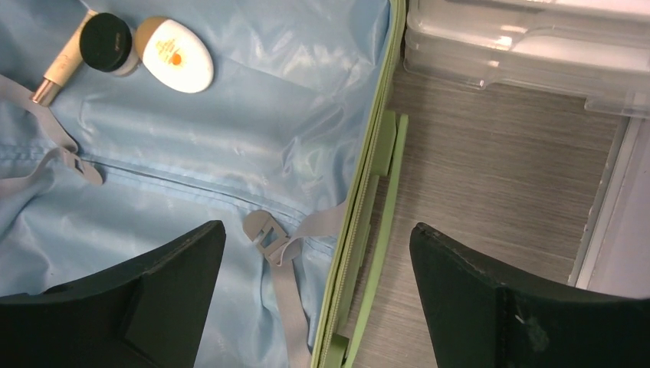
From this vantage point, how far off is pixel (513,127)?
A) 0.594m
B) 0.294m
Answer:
B
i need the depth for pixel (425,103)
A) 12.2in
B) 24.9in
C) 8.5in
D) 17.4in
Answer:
A
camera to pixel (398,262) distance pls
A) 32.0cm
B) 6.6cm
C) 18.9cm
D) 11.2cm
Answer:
A
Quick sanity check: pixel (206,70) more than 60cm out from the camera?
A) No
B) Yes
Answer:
A
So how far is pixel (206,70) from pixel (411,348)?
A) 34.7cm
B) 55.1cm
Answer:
A
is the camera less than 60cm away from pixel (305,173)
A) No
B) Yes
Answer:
B
